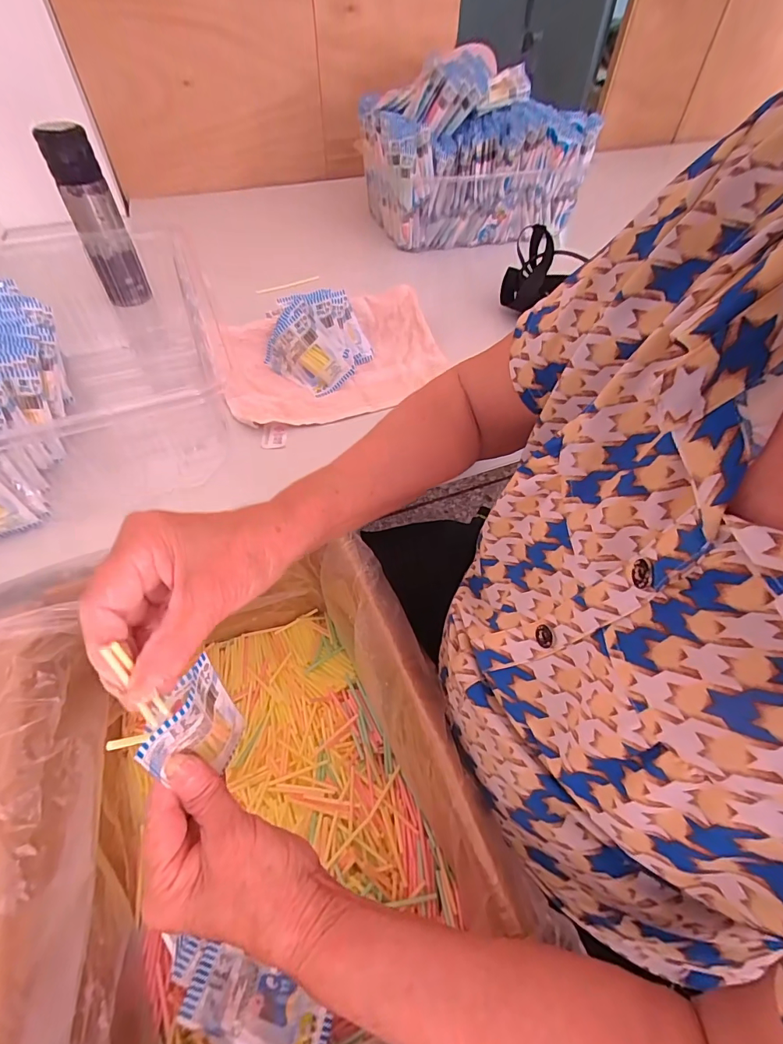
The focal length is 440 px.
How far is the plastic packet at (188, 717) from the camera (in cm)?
27.5
